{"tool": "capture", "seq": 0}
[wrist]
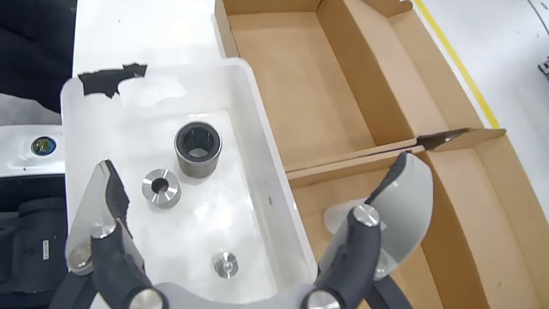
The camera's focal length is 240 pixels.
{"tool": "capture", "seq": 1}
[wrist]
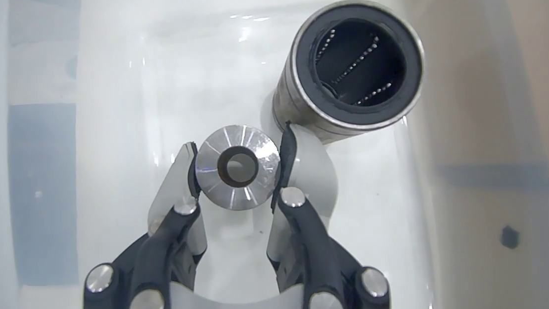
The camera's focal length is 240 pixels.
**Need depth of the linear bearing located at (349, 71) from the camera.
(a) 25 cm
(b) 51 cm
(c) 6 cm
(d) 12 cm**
d

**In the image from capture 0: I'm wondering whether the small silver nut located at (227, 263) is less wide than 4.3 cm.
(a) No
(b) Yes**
b

